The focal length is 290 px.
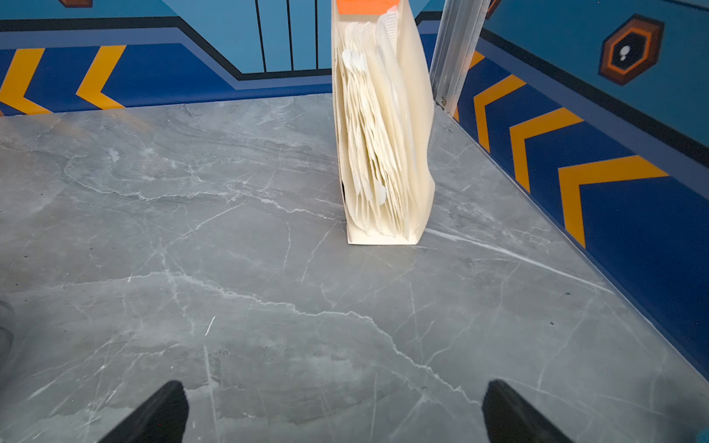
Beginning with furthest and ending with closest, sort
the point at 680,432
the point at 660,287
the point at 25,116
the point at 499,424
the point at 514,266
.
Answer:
the point at 25,116 > the point at 660,287 > the point at 514,266 > the point at 680,432 > the point at 499,424

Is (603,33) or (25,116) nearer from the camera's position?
(603,33)

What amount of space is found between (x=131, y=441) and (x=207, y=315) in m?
0.121

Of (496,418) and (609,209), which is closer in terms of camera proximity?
(496,418)

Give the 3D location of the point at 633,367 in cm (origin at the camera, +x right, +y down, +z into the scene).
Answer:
(16.7, 8.3, 18.3)

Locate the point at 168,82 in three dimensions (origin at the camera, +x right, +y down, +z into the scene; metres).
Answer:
(-0.243, -0.170, 0.374)

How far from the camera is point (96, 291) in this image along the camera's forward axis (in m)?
0.184

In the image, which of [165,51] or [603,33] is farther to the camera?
[165,51]

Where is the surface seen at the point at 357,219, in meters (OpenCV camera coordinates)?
(0.002, -0.002, 0.215)

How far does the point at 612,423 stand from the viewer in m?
0.161

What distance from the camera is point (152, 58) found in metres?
0.354

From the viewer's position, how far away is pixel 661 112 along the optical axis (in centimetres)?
24.1

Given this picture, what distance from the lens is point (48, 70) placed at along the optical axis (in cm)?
32.9

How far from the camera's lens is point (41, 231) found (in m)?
0.212

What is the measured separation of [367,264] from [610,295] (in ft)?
0.572

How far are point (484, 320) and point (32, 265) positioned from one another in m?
0.312

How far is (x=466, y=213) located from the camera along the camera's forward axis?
26.3 cm

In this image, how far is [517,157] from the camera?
14.81 inches

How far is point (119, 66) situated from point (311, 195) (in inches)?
12.04

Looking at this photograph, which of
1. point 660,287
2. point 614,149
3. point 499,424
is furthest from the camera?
point 614,149

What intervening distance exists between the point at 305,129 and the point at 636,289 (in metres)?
0.351

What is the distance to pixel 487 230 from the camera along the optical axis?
0.251m

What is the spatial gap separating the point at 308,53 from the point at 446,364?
392mm
